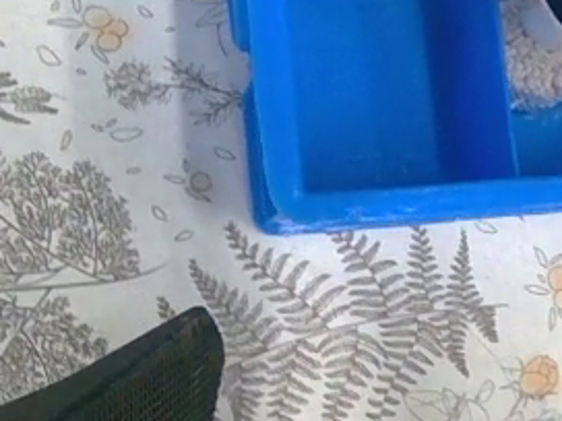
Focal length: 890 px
The camera sees the surface at (554, 335) at a depth of 0.37 metres.
Between the surface at (282, 378) and the surface at (137, 372), the distance is 0.24 metres.
Between the surface at (517, 389) and the surface at (81, 407), the lens is nearest to the surface at (81, 407).
Of the surface at (137, 372) and the surface at (282, 378), the one farther from the camera is the surface at (282, 378).
The range from the camera to the surface at (432, 145) is 0.37 metres.
Looking through the camera, the surface at (238, 285) is about 0.35 metres away.
The estimated distance from the surface at (554, 335) to the surface at (517, 389) is 0.03 metres.
The actual distance between the surface at (238, 285) and the surface at (432, 145) is close to 0.10 metres.
